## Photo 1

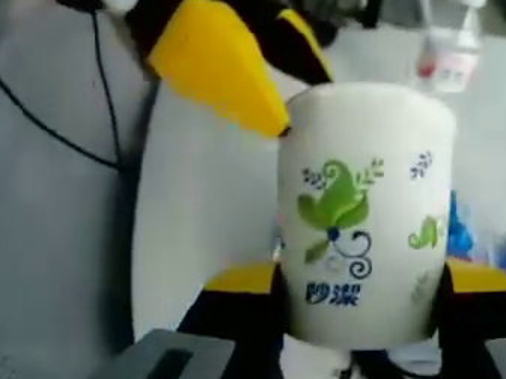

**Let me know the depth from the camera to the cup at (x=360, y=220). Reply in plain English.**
Depth: 82 millimeters.

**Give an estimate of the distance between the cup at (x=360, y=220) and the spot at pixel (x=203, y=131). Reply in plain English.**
Approximately 270 millimeters.

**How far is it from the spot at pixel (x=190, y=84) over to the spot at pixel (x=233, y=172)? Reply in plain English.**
It comes to 211 millimeters.

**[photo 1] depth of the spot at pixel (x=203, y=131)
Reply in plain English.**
331 millimeters or so.

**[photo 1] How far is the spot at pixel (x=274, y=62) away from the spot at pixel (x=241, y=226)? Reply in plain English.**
147 millimeters

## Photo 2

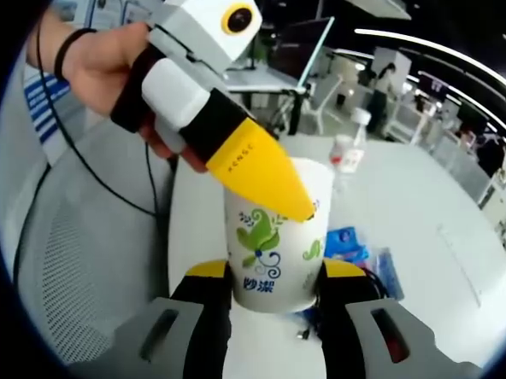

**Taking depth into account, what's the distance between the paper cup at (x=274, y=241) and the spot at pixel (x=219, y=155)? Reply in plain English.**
Estimated: 44 millimeters.

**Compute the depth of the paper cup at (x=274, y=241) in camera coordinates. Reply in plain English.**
Close to 80 millimeters.

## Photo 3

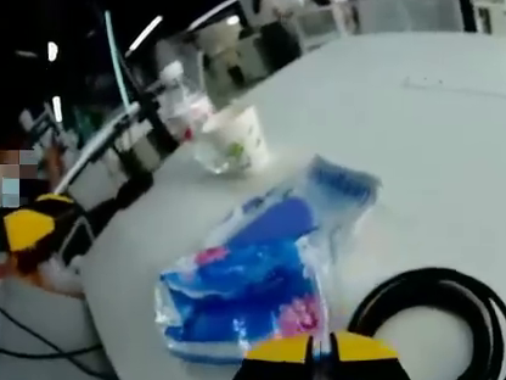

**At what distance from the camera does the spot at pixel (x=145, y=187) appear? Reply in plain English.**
Estimated at 490 millimeters.

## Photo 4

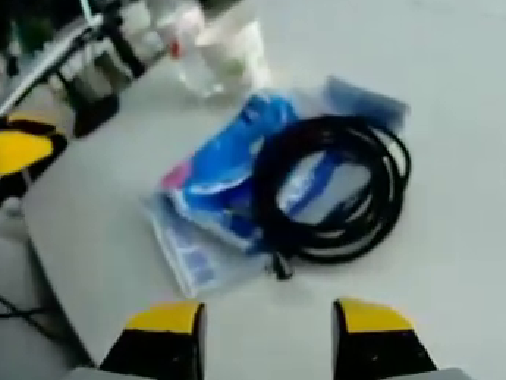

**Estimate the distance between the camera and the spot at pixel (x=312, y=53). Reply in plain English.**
354 millimeters from the camera.

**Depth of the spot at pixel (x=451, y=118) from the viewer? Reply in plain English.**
The camera is 213 millimeters from the spot at pixel (x=451, y=118).

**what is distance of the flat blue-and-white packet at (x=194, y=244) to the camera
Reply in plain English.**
It's roughly 218 millimeters from the lens.

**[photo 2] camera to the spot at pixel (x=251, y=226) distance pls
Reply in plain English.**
Its depth is about 83 millimeters.

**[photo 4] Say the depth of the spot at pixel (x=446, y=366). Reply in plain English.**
Somewhere near 118 millimeters.

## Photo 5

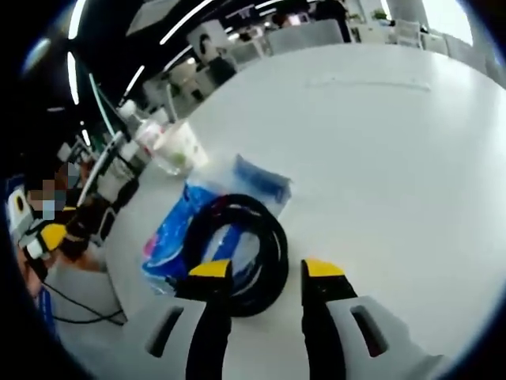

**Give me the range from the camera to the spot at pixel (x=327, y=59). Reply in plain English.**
It's about 392 millimeters away.

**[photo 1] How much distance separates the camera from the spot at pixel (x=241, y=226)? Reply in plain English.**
The depth is 263 millimeters.

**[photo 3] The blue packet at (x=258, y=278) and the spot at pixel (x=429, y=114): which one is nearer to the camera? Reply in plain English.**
Going with the blue packet at (x=258, y=278).

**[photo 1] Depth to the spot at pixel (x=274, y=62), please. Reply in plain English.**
151 millimeters from the camera.

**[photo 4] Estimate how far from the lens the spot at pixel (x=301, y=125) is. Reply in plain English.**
Its depth is about 230 millimeters.

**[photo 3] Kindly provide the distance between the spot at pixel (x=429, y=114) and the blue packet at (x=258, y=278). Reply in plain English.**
Just about 289 millimeters.

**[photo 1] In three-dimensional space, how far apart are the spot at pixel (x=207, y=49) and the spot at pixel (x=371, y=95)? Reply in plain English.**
Roughly 49 millimeters.

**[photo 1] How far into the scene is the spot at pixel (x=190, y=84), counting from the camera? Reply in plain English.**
The depth is 86 millimeters.

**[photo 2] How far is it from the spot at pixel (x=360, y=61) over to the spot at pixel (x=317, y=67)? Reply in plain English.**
Around 1255 millimeters, point to point.

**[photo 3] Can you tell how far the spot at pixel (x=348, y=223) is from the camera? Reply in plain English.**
Somewhere near 189 millimeters.

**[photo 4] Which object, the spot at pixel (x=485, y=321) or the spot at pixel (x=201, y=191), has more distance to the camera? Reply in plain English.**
The spot at pixel (x=201, y=191) lies farther out.

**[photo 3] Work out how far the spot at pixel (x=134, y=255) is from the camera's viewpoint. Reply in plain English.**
341 millimeters.

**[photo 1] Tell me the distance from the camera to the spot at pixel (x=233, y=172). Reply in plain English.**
296 millimeters from the camera.

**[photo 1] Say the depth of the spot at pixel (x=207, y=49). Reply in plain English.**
It's about 81 millimeters away.

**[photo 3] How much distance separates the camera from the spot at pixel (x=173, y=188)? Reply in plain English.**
Looks like 434 millimeters.

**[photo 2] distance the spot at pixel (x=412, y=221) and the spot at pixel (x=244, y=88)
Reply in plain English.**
Around 513 millimeters, point to point.

